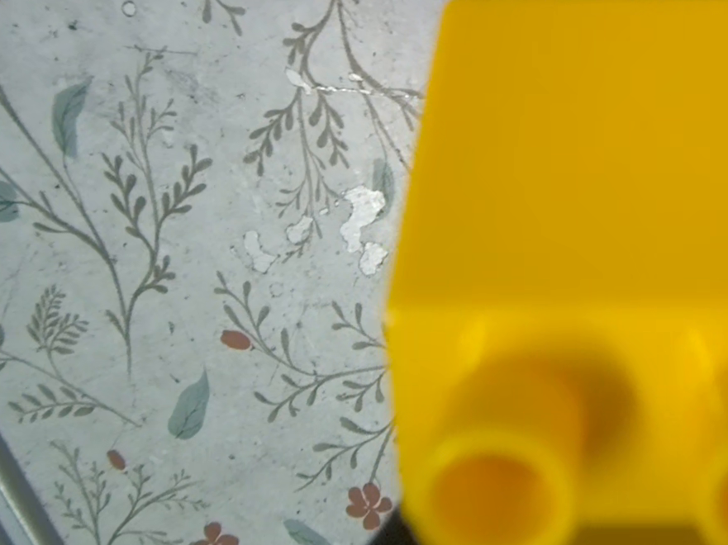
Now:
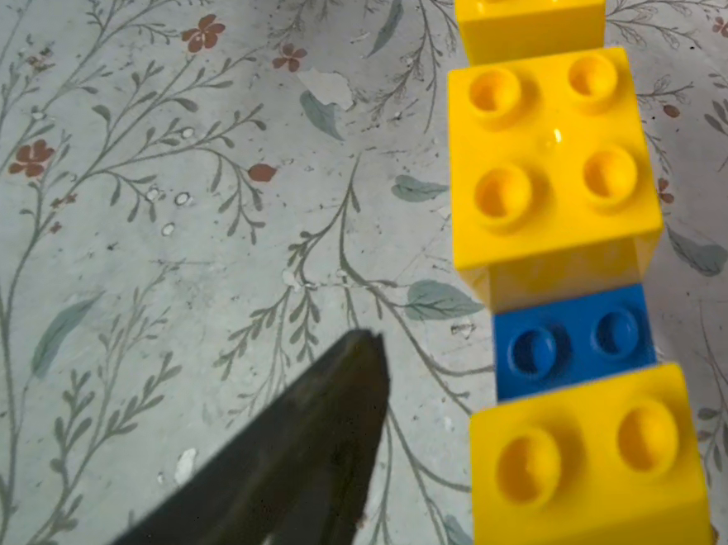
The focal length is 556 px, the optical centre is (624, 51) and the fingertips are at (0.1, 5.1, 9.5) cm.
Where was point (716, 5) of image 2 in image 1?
out of view
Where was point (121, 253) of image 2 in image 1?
[88, 34]
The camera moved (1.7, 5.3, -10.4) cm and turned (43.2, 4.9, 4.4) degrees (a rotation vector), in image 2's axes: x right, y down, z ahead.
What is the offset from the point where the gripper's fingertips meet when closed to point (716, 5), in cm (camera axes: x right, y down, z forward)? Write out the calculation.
Match in image 1: out of view, so can't triangulate
Depth by eye ≈ 30.6 cm
Right of the camera = (x − centre x) × depth ÷ focal length = (716 − 624) × 30.6 ÷ 556 = 5.1 cm
Down from the camera = (y − centre y) × depth ÷ focal length = (5 − 51) × 30.6 ÷ 556 = -2.5 cm
From the fingertips = (right, down, depth) − fingertips = (5.1, -2.5, 30.6) − (0.1, 5.1, 9.5) = (5.0, -7.6, 21.1) cm
Would the fingertips close on that exact spot? no
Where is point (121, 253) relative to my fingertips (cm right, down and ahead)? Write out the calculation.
Match in image 1: (88, 34)
Lens distortion: small
Corrected for the turn = (88, 34) rotated by (-43.2, -4.9, -4.4) degrees = (-247, 655)
Parallax in y = 655 − 253 = 402 px
Pixels from centre = 655 − 51 = 604 px
Depth = (focal length × move down − pixels from centre × move ahead) ÷ parallax = (556 × 5.3 − 604 × (-10.4)) ÷ 402 = (2946.8 − (-6281.6)) ÷ 402 = 9228.4 ÷ 402 = 23.0 cm
Right of the camera ≈ -20.9 cm
Down from the camera ≈ 7.8 cm
From the fingertips = (right, down, depth) − fingertips = (-20.9, 7.8, 23.0) − (0.1, 5.1, 9.5) = (-21.0, 2.7, 13.5) cm
Would the fingertips close on that exact spot? no
